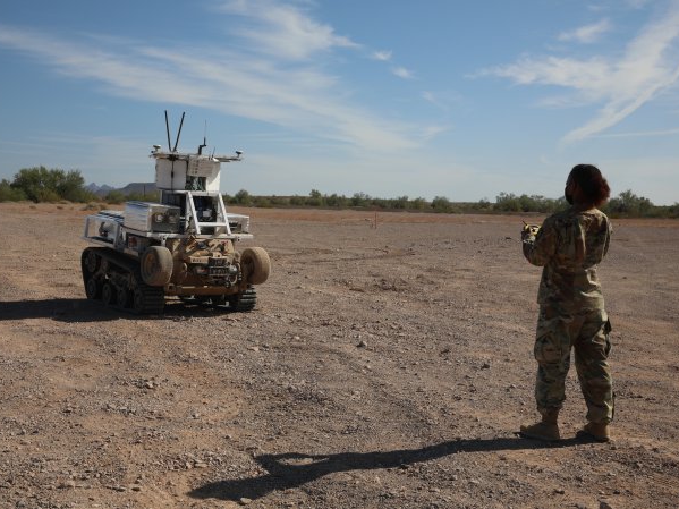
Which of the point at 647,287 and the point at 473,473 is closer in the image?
the point at 473,473

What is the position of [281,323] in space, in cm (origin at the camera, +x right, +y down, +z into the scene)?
(-86, 103, 1206)

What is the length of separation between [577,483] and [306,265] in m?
15.7

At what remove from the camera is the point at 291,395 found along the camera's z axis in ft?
26.0

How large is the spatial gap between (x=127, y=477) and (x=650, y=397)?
523 centimetres

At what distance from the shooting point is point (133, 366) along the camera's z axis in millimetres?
8967

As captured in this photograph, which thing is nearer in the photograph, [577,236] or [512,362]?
[577,236]

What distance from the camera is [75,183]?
57699 mm

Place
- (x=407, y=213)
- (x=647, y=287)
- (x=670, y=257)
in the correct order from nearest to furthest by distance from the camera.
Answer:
1. (x=647, y=287)
2. (x=670, y=257)
3. (x=407, y=213)

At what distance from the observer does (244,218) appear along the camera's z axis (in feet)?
43.6

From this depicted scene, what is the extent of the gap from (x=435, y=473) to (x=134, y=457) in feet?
7.32

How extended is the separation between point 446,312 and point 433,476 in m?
8.02

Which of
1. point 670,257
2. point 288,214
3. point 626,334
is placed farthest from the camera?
point 288,214

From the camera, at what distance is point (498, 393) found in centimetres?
814

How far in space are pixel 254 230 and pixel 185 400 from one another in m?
27.2

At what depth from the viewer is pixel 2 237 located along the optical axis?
25.9 metres

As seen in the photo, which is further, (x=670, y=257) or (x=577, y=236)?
(x=670, y=257)

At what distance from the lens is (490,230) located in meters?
39.3

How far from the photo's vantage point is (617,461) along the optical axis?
19.8 ft

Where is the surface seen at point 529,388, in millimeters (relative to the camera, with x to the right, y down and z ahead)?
(1966, 1381, 8390)

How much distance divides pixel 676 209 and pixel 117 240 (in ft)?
196

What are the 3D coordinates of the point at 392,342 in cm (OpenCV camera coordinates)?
(71, 117, 1076)

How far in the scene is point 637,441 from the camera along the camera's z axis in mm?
6535
